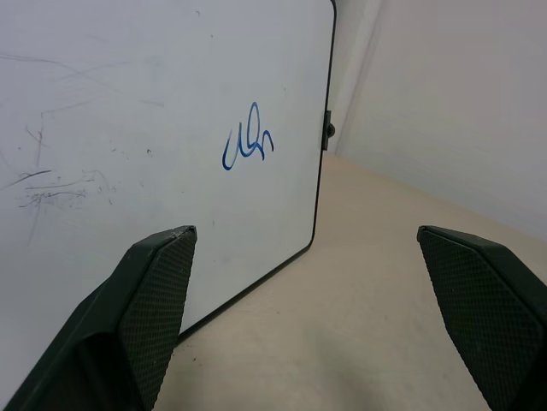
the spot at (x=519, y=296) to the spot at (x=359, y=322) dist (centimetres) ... 17
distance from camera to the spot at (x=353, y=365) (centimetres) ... 18
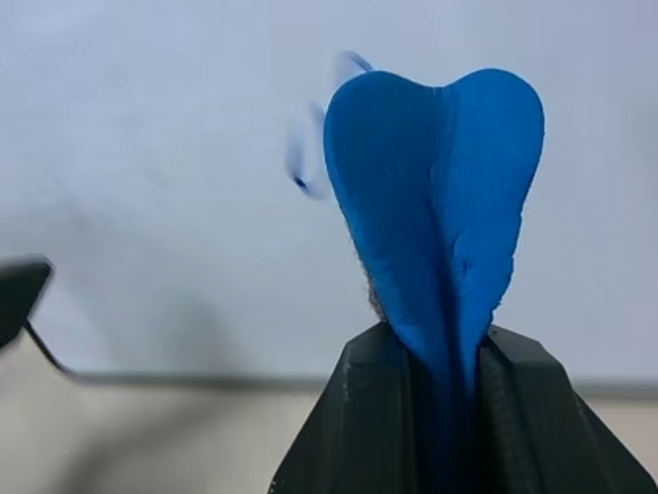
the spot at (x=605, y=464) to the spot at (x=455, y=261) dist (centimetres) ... 3
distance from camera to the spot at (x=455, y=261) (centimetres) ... 9
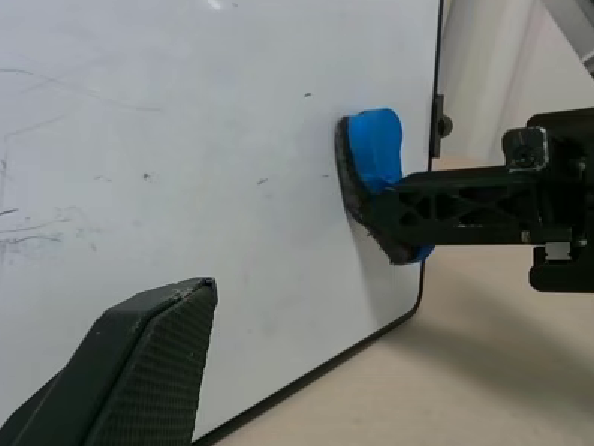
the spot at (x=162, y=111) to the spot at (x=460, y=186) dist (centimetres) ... 10
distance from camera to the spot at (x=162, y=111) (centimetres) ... 15
